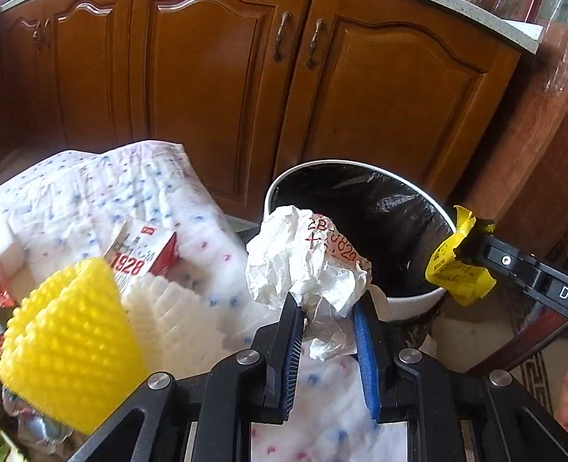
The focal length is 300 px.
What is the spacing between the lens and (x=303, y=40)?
521mm

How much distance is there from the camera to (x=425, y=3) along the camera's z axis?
1.303ft

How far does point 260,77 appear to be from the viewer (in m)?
0.600

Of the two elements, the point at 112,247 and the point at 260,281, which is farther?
the point at 112,247

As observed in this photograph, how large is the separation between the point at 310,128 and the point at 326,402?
0.601 meters

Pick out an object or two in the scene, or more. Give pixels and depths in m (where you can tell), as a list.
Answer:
- yellow wrapper [458, 274]: 0.160 m
- yellow bumpy cup [73, 344]
- black bag [380, 236]: 0.383 m
- quilted cloth-covered table [155, 192]: 0.301 m
- red-and-white carton [144, 250]: 0.217 m

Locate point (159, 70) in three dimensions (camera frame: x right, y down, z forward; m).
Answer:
(-0.332, -0.397, 0.634)

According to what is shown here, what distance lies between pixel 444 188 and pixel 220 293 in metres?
0.652

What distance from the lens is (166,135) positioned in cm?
76.7

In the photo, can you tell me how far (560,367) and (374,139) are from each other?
3.752 feet

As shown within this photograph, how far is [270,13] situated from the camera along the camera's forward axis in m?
0.495

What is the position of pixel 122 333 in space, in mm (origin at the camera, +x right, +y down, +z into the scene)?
(-83, 51, 129)

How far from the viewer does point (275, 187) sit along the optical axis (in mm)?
295

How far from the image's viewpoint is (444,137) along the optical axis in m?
0.585

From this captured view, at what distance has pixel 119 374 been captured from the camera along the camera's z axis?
0.389 ft

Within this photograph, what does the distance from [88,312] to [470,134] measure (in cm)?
71.8

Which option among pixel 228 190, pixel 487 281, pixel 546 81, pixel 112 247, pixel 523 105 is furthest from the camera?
pixel 228 190

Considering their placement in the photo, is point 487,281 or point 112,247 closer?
point 487,281
